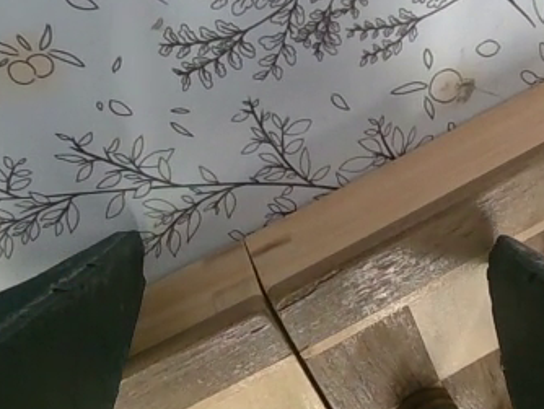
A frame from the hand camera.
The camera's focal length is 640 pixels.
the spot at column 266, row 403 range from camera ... 15.5cm
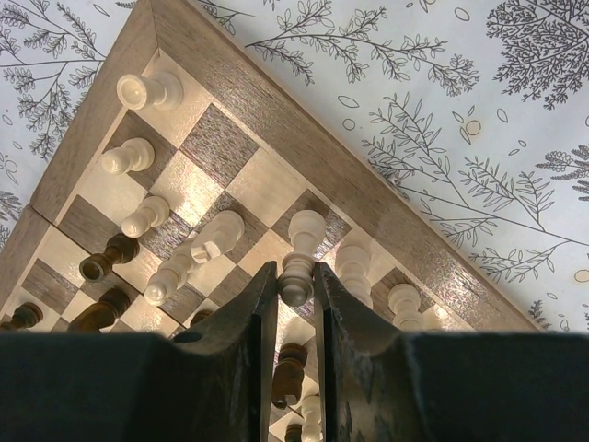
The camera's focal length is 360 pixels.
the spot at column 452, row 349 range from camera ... 3.2cm
